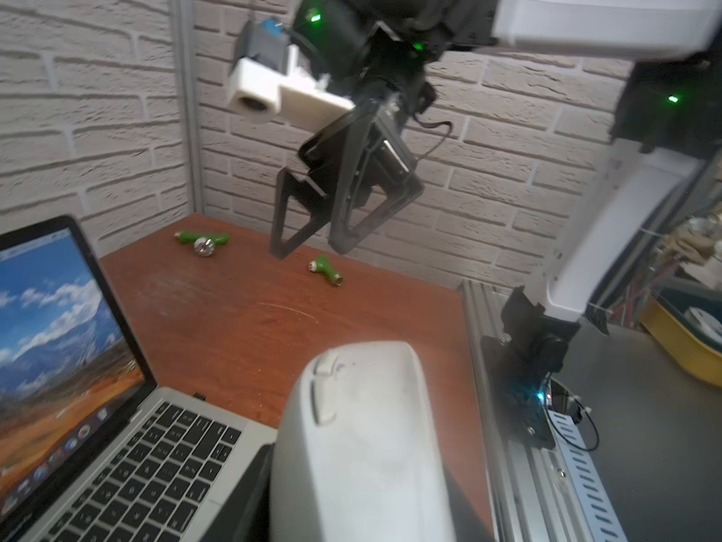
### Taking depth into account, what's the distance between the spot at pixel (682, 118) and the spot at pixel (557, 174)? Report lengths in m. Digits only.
0.342

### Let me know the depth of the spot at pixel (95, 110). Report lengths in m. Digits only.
0.512

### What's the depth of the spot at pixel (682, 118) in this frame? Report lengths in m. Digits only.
0.306

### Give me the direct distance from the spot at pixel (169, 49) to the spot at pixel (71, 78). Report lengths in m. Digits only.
0.228

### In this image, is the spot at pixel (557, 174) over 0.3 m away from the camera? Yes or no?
Yes

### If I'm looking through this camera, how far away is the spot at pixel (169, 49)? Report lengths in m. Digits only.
0.628

